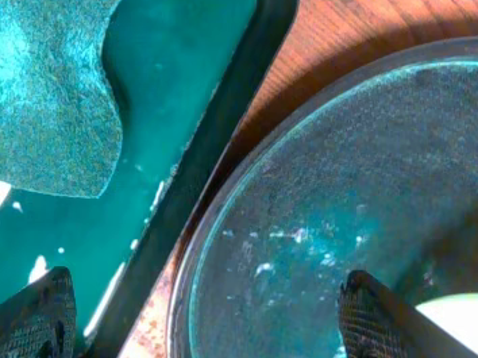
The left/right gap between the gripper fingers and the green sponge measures 3 inches to the left.
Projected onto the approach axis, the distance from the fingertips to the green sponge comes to 5 inches.
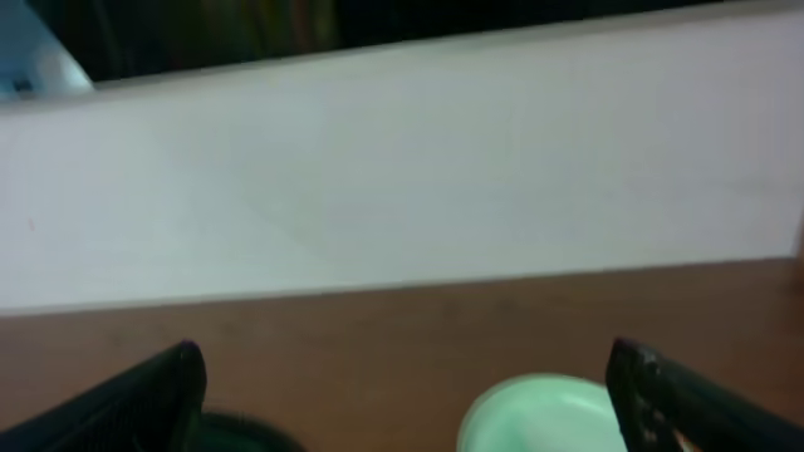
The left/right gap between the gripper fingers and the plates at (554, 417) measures 6 inches to the right.
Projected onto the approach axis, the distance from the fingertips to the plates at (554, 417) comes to 8 inches.
